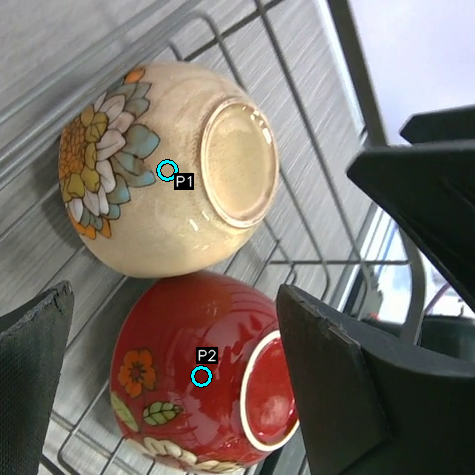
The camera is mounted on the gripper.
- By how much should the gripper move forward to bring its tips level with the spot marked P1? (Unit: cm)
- about 4 cm
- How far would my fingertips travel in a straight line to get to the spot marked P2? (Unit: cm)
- about 5 cm
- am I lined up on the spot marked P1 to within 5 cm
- yep
